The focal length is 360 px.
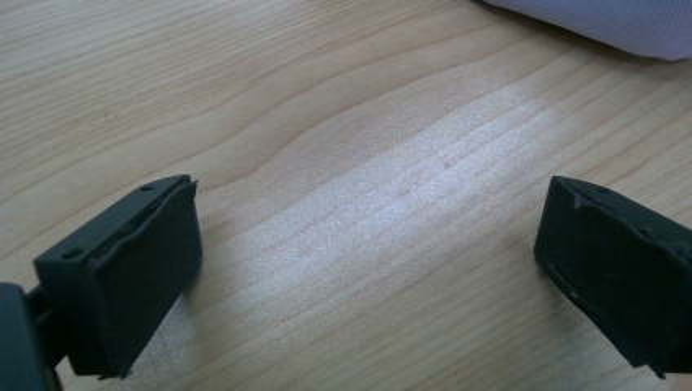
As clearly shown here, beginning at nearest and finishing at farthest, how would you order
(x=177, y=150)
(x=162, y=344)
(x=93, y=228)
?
(x=93, y=228)
(x=162, y=344)
(x=177, y=150)

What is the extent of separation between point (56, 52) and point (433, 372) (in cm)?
16.0

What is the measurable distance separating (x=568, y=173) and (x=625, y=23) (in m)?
0.05

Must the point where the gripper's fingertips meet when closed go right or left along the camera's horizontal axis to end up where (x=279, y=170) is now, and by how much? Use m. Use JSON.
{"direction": "left", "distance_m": 0.030}

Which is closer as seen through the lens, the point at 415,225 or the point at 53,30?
the point at 415,225

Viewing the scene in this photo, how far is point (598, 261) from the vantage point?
0.230 ft

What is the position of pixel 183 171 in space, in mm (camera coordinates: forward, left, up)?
(107, 49, 7)

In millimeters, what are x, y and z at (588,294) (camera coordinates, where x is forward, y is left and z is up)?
(73, -50, -21)

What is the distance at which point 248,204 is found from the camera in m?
0.10

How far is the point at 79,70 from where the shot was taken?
12.1cm

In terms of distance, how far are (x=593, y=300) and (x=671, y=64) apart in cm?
10.8

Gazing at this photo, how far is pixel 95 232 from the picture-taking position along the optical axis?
6.1 cm

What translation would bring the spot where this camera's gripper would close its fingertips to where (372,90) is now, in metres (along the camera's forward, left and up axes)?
(0.008, 0.001, 0.038)

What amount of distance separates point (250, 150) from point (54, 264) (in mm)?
64

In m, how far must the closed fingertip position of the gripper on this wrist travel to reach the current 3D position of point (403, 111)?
0.03

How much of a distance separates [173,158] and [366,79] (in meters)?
0.07

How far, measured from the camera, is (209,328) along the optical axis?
90 millimetres

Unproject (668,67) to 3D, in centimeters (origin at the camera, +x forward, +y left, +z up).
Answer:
(12.5, -11.4, 4.5)

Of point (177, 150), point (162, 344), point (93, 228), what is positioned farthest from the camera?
point (177, 150)

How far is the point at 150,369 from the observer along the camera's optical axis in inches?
3.41

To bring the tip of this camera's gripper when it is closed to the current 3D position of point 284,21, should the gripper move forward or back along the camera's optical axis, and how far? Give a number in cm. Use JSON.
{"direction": "forward", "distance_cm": 1.9}

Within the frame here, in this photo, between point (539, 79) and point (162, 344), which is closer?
point (162, 344)

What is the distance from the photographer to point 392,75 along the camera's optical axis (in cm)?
12.2

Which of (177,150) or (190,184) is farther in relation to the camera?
(177,150)

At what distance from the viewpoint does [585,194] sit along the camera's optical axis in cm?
7.4

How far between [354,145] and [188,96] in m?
0.06

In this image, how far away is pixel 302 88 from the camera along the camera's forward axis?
119 mm
